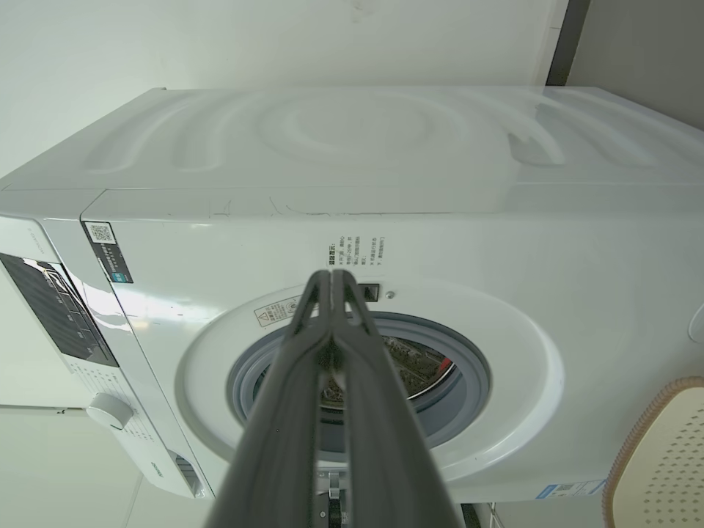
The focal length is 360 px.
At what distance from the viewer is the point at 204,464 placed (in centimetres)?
55.3

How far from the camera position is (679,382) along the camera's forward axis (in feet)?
1.271

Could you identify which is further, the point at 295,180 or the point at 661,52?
the point at 661,52

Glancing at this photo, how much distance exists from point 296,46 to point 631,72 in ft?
2.026

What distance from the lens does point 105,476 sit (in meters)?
1.270

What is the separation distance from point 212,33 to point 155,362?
0.659 metres

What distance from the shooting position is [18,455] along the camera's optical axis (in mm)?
1300

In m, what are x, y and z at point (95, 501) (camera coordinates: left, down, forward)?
(0.918, 0.858, 1.203)

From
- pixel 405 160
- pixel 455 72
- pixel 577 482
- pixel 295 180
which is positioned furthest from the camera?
pixel 455 72

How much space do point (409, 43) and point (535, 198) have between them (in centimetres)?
58.0

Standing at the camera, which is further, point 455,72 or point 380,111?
point 455,72

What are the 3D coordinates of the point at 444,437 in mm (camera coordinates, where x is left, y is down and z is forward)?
(-139, 264, 558)

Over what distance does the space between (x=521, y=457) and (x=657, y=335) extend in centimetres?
28.4

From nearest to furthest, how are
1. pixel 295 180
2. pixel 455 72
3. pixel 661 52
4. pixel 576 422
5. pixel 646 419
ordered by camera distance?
pixel 295 180 → pixel 646 419 → pixel 576 422 → pixel 661 52 → pixel 455 72

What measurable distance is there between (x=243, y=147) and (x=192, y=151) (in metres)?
0.056

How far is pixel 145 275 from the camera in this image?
314 mm

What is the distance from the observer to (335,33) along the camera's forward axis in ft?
2.358

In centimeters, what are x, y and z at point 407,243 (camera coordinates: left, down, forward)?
(-4.6, -1.8, 30.6)

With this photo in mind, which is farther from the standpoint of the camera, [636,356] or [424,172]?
[636,356]

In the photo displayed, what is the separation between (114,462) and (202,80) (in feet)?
4.670

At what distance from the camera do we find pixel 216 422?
503mm

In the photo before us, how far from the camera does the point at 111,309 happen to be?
1.126ft

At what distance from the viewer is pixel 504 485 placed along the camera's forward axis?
63.3 cm
